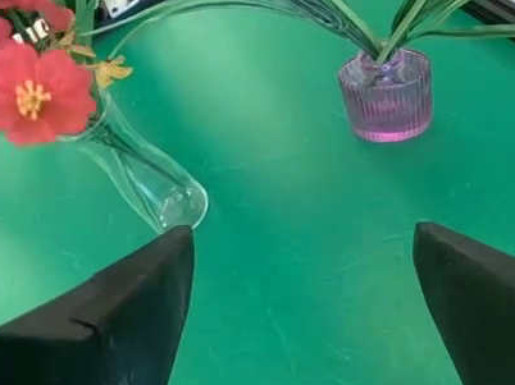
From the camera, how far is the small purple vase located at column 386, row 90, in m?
0.313 meters

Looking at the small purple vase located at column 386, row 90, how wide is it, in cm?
6.7 centimeters

